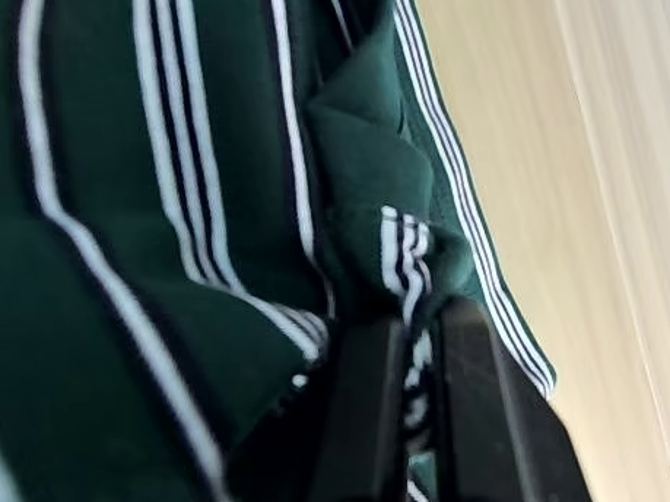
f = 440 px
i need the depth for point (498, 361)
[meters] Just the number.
0.064
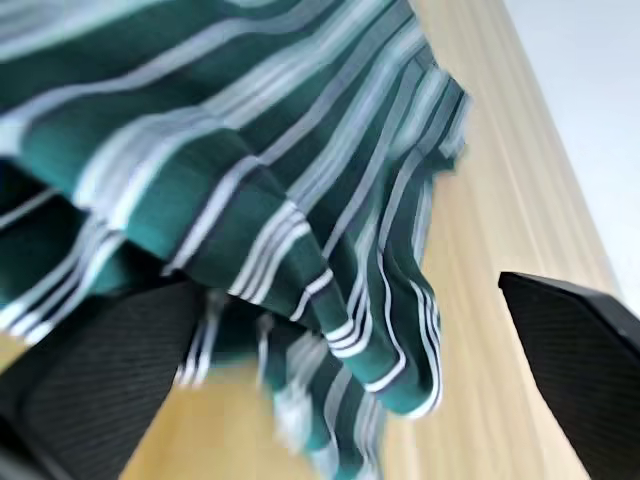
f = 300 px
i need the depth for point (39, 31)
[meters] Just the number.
0.079
